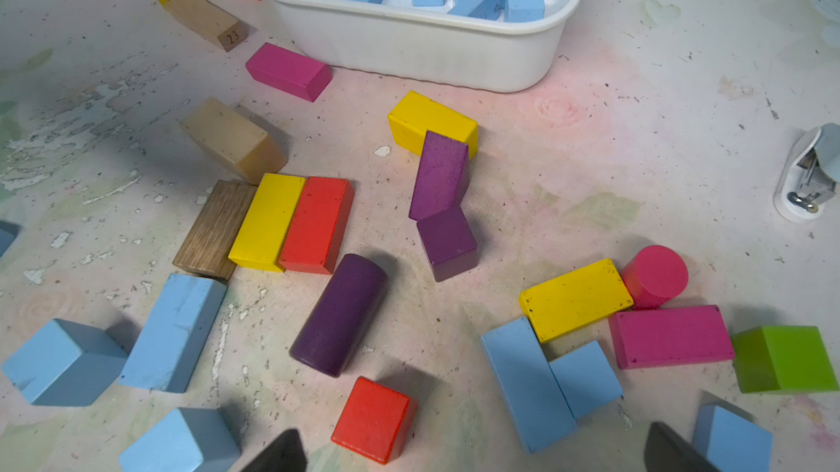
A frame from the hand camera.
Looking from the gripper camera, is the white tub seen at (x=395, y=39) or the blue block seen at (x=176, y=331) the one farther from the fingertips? the white tub
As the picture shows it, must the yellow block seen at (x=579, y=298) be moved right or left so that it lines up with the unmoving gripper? left
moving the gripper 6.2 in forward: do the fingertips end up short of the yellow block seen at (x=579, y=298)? no
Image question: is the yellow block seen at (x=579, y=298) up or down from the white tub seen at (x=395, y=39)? down
